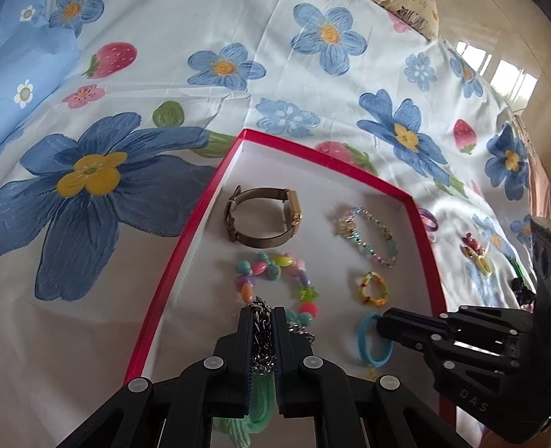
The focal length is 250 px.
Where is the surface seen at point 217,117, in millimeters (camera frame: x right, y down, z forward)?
(-85, -162, 340)

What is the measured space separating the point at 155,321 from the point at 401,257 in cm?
22.3

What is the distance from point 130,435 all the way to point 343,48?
60.7 centimetres

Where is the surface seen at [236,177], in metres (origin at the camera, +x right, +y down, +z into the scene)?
(-0.036, -0.044, 0.226)

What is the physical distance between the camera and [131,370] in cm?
8.4

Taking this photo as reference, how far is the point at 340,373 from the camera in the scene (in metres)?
0.068

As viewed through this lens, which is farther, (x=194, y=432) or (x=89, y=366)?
(x=89, y=366)

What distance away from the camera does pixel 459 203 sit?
40.8 cm

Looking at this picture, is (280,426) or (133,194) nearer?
(280,426)

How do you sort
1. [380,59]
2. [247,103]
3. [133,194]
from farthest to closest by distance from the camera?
1. [380,59]
2. [247,103]
3. [133,194]

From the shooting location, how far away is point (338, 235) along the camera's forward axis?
220 millimetres

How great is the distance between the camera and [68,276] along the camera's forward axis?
0.135 meters

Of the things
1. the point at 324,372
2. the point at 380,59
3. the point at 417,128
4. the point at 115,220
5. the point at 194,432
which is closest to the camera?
the point at 194,432

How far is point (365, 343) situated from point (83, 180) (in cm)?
29.0

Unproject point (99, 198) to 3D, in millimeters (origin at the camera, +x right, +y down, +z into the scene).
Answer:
(-161, -28, 186)

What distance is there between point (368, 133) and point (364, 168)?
0.144 metres

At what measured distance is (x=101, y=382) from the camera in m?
0.096

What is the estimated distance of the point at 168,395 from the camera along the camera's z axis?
58mm

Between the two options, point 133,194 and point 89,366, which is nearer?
point 89,366

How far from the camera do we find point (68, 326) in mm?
110

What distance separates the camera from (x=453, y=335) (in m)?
0.129

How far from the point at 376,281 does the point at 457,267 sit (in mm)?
188

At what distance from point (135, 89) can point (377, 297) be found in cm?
46.2
